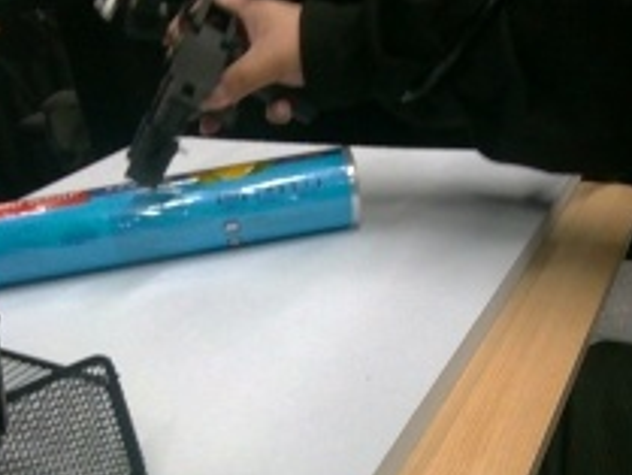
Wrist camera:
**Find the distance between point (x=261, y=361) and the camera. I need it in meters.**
approx. 0.357 meters

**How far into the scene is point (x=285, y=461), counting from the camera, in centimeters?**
approx. 28.6 centimeters

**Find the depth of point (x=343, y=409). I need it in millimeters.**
approx. 314 millimeters

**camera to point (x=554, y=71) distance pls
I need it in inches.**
approx. 15.6 inches

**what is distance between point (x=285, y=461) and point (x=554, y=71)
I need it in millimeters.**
approx. 269 millimeters

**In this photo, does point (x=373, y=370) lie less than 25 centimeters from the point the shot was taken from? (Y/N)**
N

